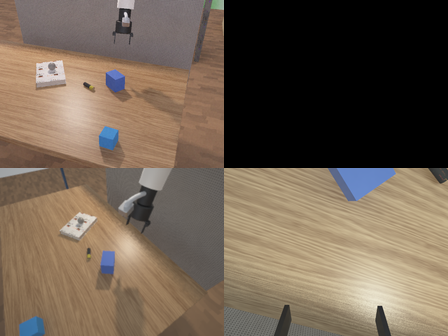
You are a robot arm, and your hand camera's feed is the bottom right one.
How far back from the lens is the surface at column 368, row 334? A rough figure will do. Write numbers in words.

Thirty-six centimetres.

How far does the camera sit from the surface at column 423, row 309? A rough figure will do. Write numbers in words.

Thirty-five centimetres.

If I drew a straight line from the surface at column 227, row 282 to the surface at column 382, row 213, how long would it be? A rough figure will do. Write numbers in words.

Twenty-nine centimetres.

Using depth, how far is the surface at column 400, row 201 from the surface at column 423, row 309? A rough figure will do. Write numbers in words.

Twenty-two centimetres.

Nearer to camera: the surface at column 263, row 258, or the surface at column 376, row 180?

The surface at column 376, row 180.

